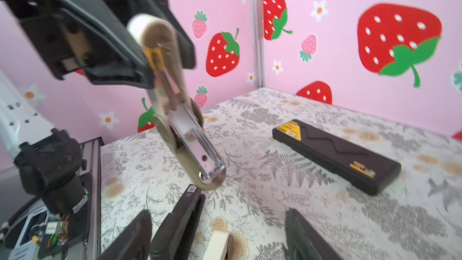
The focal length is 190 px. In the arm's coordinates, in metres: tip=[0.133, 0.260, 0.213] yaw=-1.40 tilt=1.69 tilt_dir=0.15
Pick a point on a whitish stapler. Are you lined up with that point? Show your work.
Whitish stapler: at (193, 149)
Spot straight below the gripper: below the image
Offset right in the image ≈ -0.014 m
Offset up in the image ≈ 0.047 m
Image right, in the arm's axes = (cos(yaw), sin(yaw)) = (cos(-1.40), sin(-1.40)) = (0.170, -0.985)
Image up, in the arm's axes = (-sin(yaw), cos(yaw)) = (0.985, 0.170)
Move = offset right × image right + offset up × image up = -0.014 × (0.170, -0.985) + 0.047 × (0.985, 0.170) = (0.044, 0.022) m
New position = tip + move = (0.133, 0.260) + (0.044, 0.022) = (0.177, 0.282) m
Length of the move = √(0.044² + 0.022²) = 0.049 m
Lined up (within 0.02 m)? 0.049 ≥ 0.02, so no
